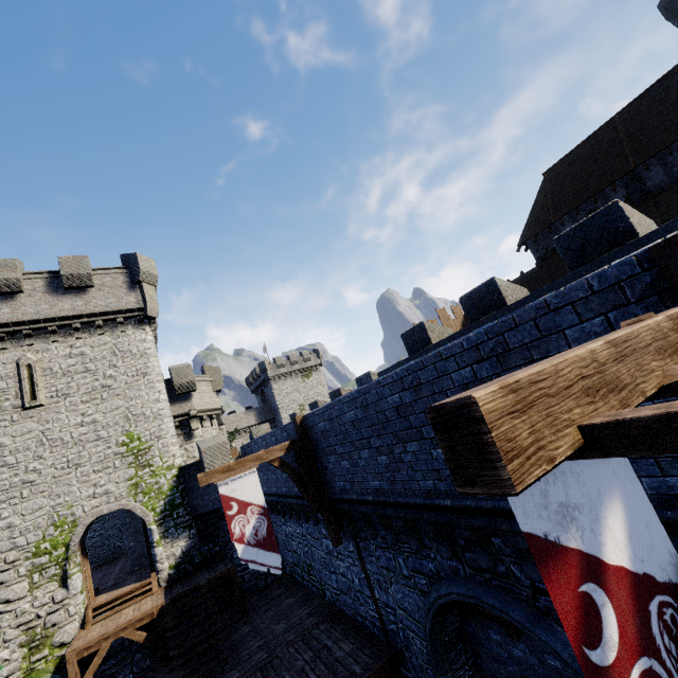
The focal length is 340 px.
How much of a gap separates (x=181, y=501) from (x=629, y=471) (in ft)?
65.8

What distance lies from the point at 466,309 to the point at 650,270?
6879 millimetres

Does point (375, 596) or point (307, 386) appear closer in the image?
point (375, 596)

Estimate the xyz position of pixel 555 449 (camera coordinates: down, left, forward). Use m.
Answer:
(0.40, -0.77, 1.21)

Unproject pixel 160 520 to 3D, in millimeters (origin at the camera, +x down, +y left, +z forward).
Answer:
(9086, 8927, 16953)

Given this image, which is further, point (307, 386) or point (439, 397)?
point (307, 386)

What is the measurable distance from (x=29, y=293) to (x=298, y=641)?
20.3 m

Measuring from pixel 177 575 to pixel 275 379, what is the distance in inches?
1590

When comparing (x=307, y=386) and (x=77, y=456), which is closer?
(x=77, y=456)

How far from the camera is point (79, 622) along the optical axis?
14.3m

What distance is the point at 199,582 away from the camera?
47.9 feet

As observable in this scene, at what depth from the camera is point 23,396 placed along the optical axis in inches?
640

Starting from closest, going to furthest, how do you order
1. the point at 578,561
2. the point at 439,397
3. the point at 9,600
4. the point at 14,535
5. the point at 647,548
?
the point at 578,561 → the point at 647,548 → the point at 439,397 → the point at 9,600 → the point at 14,535

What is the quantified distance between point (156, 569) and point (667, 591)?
2017 cm

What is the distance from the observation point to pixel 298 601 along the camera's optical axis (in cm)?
1439

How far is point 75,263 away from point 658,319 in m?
23.7

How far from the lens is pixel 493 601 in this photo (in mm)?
6027

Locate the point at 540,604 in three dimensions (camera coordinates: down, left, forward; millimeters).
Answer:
(4278, -3253, 5465)

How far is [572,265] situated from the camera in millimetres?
7555

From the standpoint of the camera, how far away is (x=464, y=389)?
5.36 metres

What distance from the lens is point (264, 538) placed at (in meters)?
9.20

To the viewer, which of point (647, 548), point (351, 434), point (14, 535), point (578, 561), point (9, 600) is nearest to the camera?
point (578, 561)

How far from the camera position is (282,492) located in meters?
14.1
